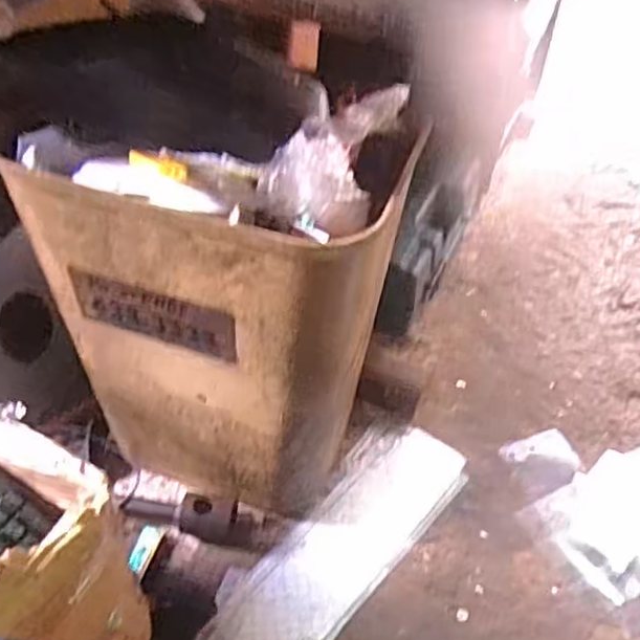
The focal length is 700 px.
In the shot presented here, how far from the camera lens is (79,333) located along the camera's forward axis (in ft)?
2.590

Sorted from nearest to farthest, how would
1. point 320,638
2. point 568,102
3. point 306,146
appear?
point 306,146
point 320,638
point 568,102

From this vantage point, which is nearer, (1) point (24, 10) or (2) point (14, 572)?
(2) point (14, 572)

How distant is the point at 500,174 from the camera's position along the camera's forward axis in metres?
1.573

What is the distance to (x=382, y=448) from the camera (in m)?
1.049

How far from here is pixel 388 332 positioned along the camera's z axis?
3.860 ft

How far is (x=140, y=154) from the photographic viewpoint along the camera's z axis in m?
0.670

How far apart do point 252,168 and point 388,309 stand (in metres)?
0.527

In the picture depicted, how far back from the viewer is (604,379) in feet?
3.873

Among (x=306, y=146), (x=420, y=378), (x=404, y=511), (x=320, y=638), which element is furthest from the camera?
(x=420, y=378)

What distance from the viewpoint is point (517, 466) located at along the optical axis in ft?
3.366

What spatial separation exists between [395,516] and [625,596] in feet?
1.074

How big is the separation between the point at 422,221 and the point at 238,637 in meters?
0.748

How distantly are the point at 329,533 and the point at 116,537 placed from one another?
41.5 centimetres

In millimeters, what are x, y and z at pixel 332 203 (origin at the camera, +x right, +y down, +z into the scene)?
(12, -96, 618)

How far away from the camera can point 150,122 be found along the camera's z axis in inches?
26.47

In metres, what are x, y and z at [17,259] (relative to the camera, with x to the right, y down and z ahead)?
(-0.391, -0.073, 0.941)

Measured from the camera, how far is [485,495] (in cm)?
99.8

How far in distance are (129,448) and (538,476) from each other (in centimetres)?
59.3

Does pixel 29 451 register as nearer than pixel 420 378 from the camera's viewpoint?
Yes

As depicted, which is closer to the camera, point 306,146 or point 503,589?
point 306,146

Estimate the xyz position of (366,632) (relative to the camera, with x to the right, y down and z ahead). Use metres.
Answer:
(0.059, 0.396, 0.842)

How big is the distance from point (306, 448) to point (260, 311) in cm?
23.7
